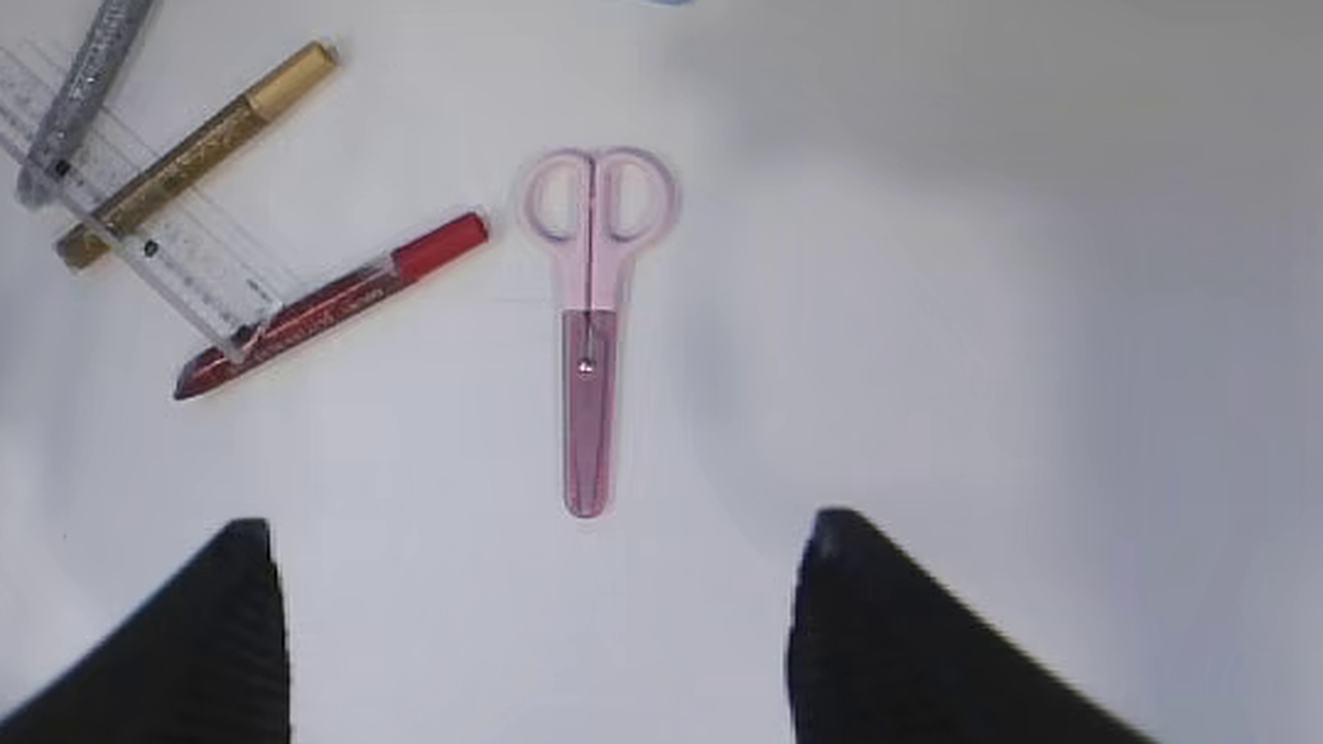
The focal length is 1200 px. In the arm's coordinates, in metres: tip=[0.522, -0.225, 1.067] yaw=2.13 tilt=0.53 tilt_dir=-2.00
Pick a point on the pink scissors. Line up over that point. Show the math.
Pink scissors: at (595, 315)
Spot straight below the gripper: (780, 380)
Error right in the picture ~ -0.061 m
Error up in the picture ~ 0.022 m
Picture right, in the arm's axes = (cos(yaw), sin(yaw)) = (cos(2.13), sin(2.13)) = (-0.531, 0.848)
Picture up, in the arm's axes = (-sin(yaw), cos(yaw)) = (-0.848, -0.531)
Move = error right * picture right + error up * picture up = -0.061 * (-0.531, 0.848) + 0.022 * (-0.848, -0.531) = (0.014, -0.063) m
Goal = tip + move = (0.522, -0.225) + (0.014, -0.063) = (0.536, -0.288) m
Length of the move = sqrt(0.014**2 + (-0.063)**2) = 0.065 m
Lined up before the move (within 0.02 m)? 0.065 >= 0.02, so no
